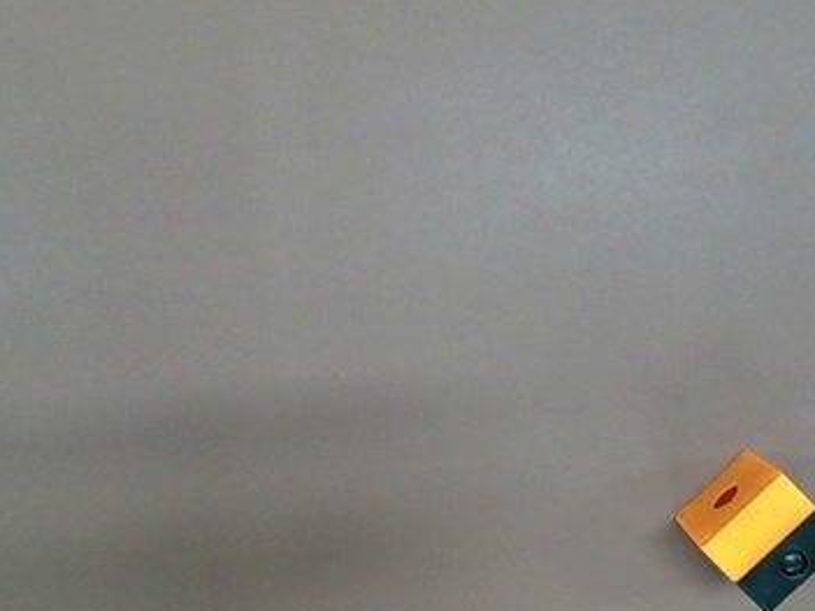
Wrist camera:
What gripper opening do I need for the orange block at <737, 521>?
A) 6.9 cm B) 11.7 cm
A) 6.9 cm
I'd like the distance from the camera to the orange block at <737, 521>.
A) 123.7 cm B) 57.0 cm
B) 57.0 cm
